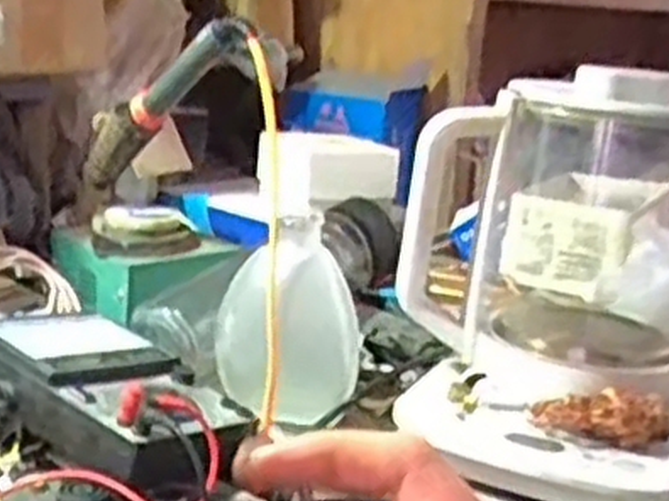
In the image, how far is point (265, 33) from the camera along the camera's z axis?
43.66 inches

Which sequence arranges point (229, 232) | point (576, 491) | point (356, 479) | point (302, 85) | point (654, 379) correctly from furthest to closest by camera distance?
1. point (302, 85)
2. point (229, 232)
3. point (654, 379)
4. point (576, 491)
5. point (356, 479)

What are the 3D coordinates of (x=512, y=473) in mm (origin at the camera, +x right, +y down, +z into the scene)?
(96, 120, 582)

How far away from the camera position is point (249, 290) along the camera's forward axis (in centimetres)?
67.4

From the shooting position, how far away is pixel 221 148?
1164 mm

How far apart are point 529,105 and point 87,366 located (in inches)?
11.95

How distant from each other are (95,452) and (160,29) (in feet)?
1.62

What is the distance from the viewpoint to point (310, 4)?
1183 mm

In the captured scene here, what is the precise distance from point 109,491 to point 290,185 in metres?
0.37

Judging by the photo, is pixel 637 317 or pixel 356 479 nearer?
pixel 356 479

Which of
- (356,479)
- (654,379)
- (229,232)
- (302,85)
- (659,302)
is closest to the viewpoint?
(356,479)

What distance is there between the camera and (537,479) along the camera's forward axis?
22.75 inches

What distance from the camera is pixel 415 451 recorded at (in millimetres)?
325

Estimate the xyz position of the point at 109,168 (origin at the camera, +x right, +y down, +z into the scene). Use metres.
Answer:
(-0.166, -0.060, 0.777)

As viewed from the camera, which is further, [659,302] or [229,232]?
[229,232]

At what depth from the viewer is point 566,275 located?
79.5cm

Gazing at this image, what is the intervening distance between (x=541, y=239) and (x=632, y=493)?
25.7cm

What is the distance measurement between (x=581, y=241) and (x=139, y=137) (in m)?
0.32

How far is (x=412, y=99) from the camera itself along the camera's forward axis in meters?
1.13

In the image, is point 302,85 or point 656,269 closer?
point 656,269

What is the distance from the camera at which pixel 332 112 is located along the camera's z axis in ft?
3.67

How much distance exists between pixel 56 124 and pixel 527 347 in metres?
0.47

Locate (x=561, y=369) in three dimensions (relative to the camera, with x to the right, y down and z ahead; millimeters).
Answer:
(133, 70, 633)
